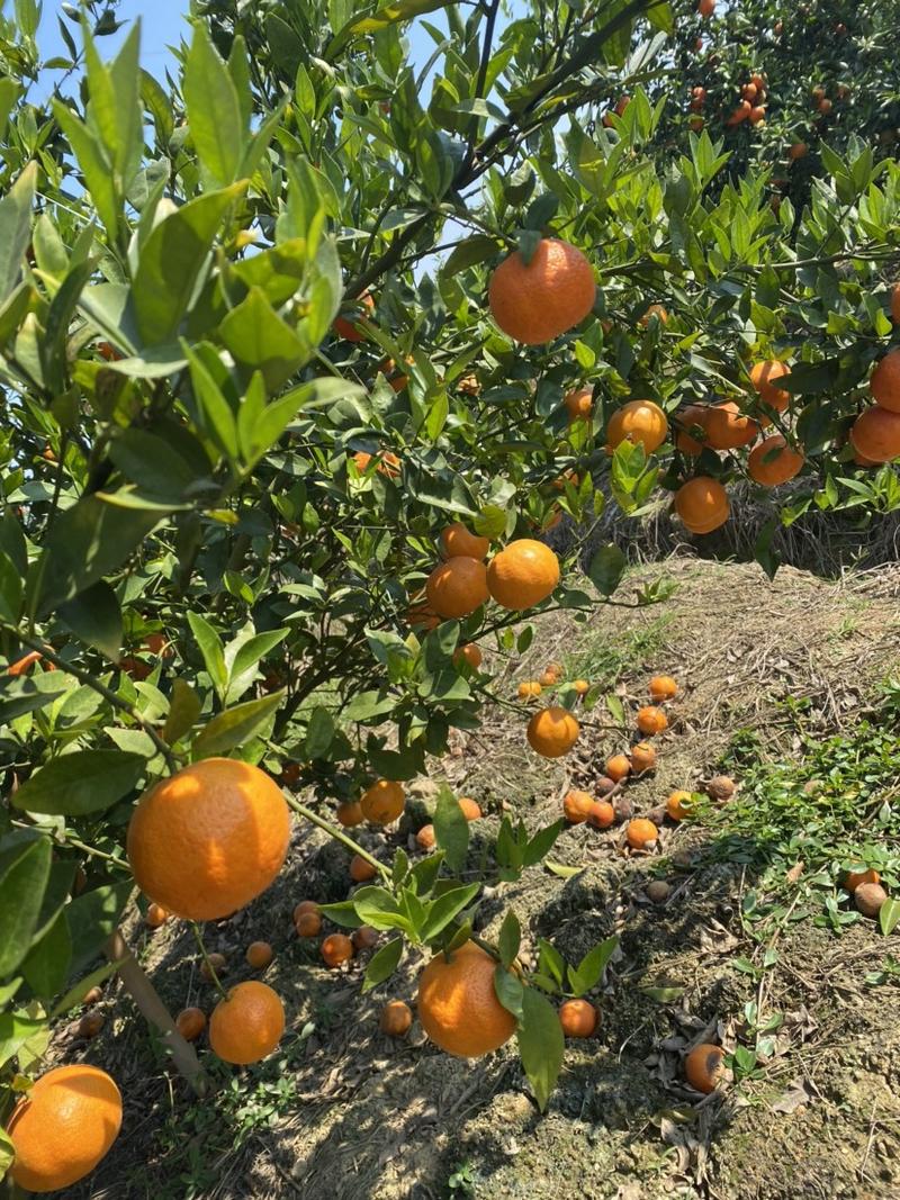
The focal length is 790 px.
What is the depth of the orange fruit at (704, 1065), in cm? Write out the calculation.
Endpoints: (704, 1042), (704, 1094)
Actual size ~ 12.0 cm
Size in pixels = 1094 - 1042 = 52 px
Depth = focal length * actual size / size in pixels = 790 * 12.0 / 52 = 182.3 cm
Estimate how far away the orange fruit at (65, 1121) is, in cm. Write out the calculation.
Endpoints: (64, 1065), (64, 1188)
Actual size ~ 13.4 cm
Size in pixels = 1188 - 1065 = 123 px
Depth = focal length * actual size / size in pixels = 790 * 13.4 / 123 = 86.1 cm
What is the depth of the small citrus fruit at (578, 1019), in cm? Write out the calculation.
Endpoints: (578, 999), (578, 1038)
Actual size ~ 10.4 cm
Size in pixels = 1038 - 999 = 39 px
Depth = focal length * actual size / size in pixels = 790 * 10.4 / 39 = 210.7 cm
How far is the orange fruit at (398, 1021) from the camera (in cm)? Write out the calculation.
Endpoints: (396, 1000), (396, 1038)
Actual size ~ 10.8 cm
Size in pixels = 1038 - 1000 = 38 px
Depth = focal length * actual size / size in pixels = 790 * 10.8 / 38 = 224.5 cm
